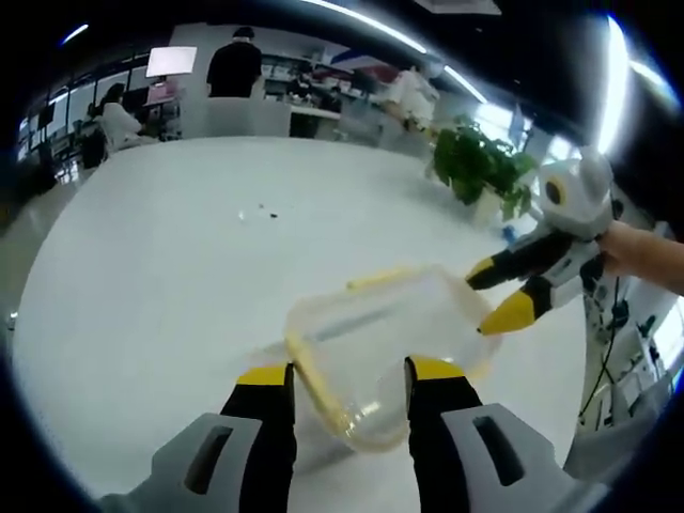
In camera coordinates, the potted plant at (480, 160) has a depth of 484 mm.
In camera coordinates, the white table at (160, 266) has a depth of 197 mm.
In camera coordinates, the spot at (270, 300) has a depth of 217 mm.
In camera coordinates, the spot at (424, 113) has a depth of 1245 mm.
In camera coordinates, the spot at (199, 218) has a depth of 282 mm.
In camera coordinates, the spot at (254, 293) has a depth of 218 mm.
